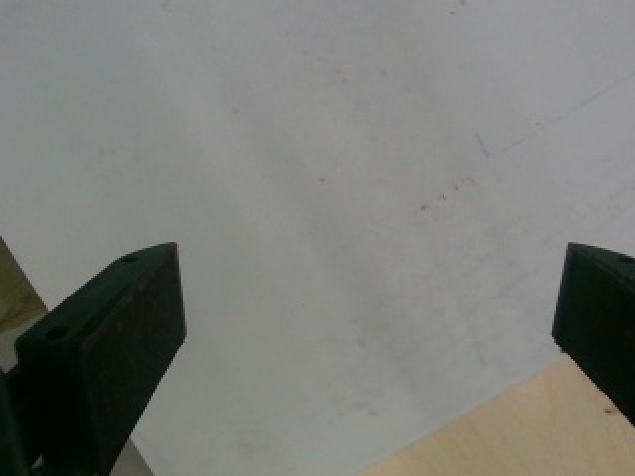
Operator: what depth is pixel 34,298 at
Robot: 37.1 cm
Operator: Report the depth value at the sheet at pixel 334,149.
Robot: 23.1 cm
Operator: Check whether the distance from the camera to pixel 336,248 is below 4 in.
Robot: No
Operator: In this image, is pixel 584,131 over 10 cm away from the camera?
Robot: Yes
